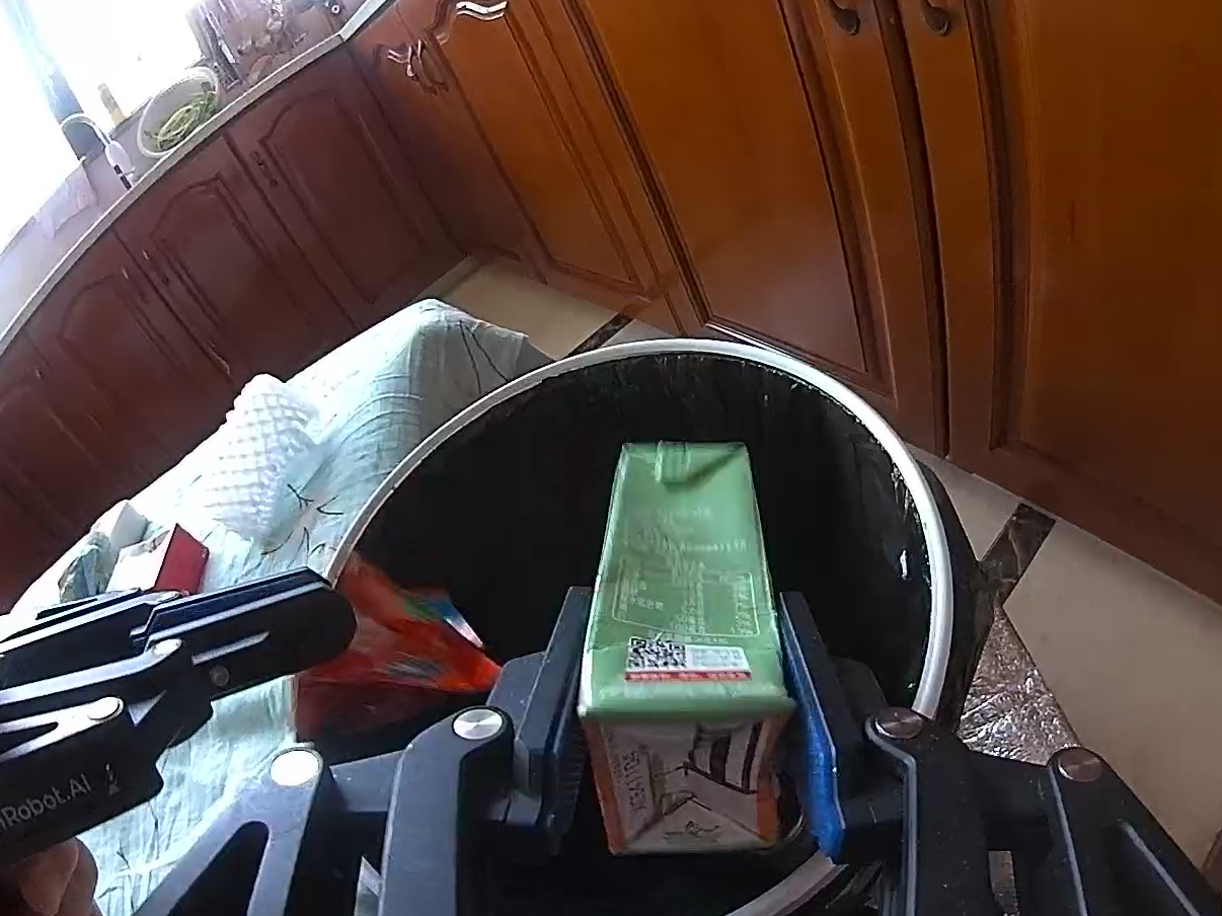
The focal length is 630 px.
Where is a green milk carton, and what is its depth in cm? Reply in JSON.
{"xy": [682, 694], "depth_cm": 8.9}
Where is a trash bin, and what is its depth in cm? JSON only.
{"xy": [497, 507], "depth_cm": 24.4}
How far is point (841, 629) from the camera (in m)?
0.235
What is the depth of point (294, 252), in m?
1.275
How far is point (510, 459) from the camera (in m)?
0.242
